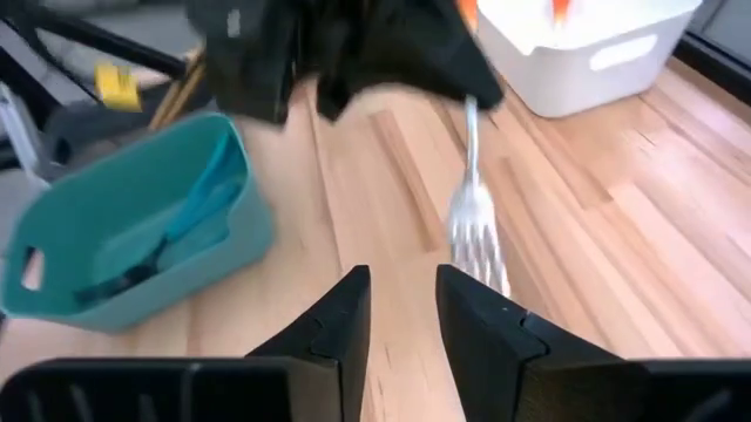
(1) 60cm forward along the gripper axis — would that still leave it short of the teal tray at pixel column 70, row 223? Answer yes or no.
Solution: No.
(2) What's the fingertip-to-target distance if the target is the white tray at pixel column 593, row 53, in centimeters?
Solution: 31.5cm.
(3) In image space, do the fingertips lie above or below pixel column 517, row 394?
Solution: Above.
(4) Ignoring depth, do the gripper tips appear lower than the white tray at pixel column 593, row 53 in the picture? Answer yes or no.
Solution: Yes.
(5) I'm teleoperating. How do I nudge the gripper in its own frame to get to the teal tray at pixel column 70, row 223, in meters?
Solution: Left by 0.298m, down by 0.079m, forward by 0.235m.
